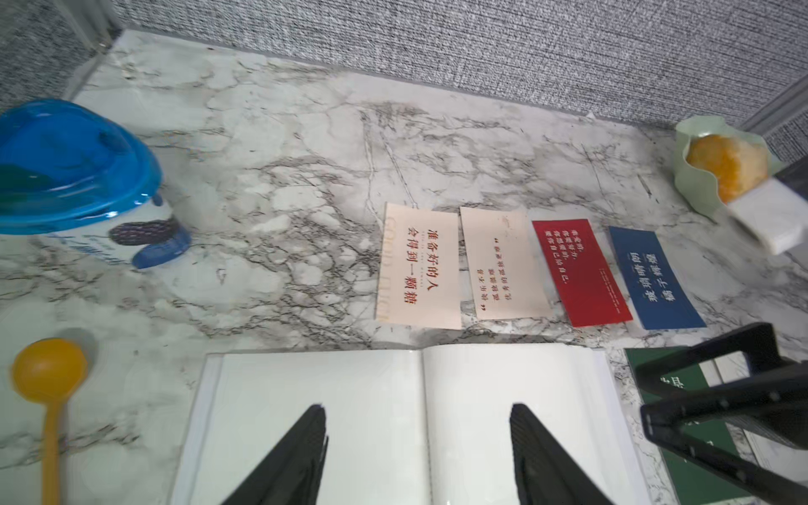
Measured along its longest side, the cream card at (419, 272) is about 0.13 metres.
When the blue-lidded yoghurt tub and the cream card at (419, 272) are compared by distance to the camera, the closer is the blue-lidded yoghurt tub.
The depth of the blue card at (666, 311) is 0.36 metres.
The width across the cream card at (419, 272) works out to 0.09 metres.
